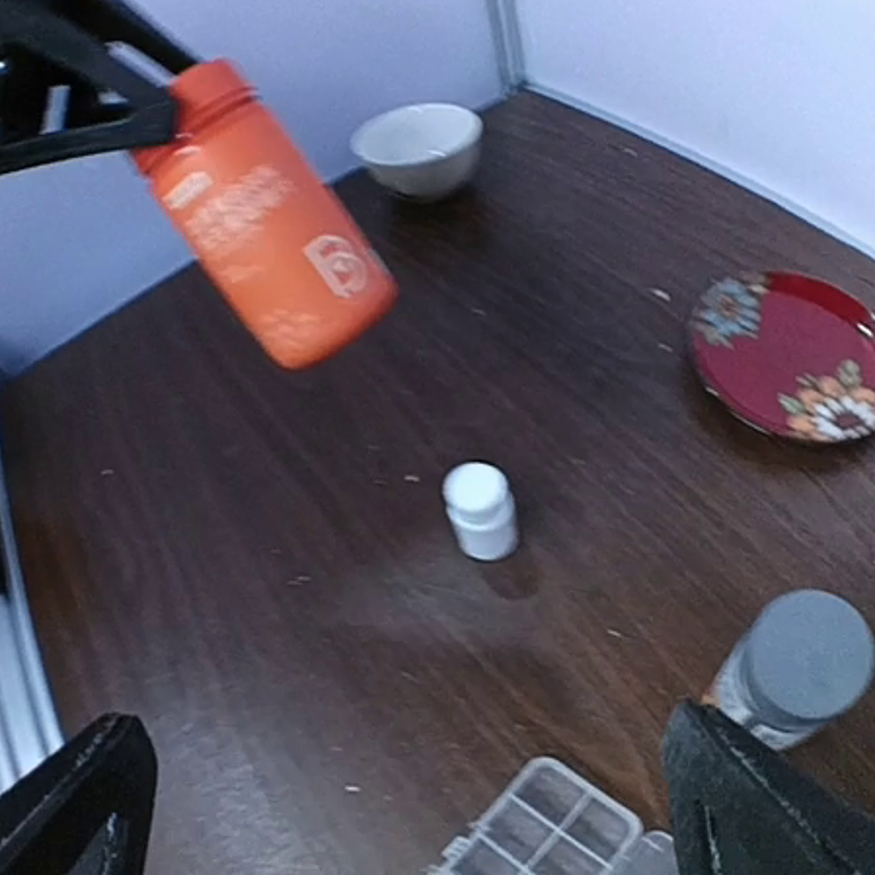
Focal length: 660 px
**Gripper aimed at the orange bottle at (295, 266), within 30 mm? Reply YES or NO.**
NO

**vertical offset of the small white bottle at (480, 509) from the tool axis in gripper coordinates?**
down 96 mm

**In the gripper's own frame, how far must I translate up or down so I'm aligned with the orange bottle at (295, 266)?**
up 42 mm

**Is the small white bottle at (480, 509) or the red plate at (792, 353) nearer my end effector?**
the small white bottle

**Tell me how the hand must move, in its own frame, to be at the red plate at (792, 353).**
right 271 mm, then down 43 mm, then forward 321 mm

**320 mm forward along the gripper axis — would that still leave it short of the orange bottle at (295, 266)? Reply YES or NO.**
NO

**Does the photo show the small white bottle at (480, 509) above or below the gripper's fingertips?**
above

